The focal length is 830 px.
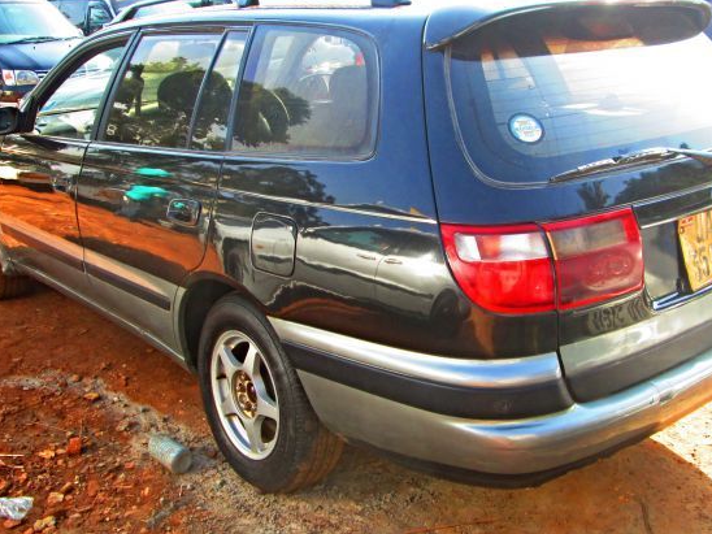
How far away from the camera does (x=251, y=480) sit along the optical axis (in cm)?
315

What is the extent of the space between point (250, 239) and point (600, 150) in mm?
1184

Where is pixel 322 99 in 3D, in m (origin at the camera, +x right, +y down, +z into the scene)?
(-0.11, -0.56, 2.78)

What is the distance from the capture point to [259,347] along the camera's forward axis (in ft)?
9.60

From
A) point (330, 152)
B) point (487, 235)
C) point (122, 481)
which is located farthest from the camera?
point (122, 481)

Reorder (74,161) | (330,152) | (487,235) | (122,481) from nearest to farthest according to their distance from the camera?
(487,235)
(330,152)
(122,481)
(74,161)

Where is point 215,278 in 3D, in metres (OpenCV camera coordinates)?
(-0.51, 0.04, 3.04)

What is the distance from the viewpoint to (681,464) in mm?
3209

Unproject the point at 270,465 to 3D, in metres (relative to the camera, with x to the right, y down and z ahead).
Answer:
(-0.31, 0.72, 3.03)

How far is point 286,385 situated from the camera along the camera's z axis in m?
2.83

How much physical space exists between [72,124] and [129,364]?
125 cm

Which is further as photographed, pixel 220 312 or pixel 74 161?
pixel 74 161

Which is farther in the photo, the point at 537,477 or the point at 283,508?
the point at 283,508

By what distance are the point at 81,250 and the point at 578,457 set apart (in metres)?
2.60

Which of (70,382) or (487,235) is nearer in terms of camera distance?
(487,235)

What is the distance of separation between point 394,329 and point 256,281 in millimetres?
627

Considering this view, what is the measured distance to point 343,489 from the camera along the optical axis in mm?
3182

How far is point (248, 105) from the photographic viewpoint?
119 inches

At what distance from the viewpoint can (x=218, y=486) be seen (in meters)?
3.25

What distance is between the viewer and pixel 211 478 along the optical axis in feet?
10.9

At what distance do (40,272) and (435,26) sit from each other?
2.93m

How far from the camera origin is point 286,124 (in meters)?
2.87

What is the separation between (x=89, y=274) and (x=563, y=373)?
2.51 metres
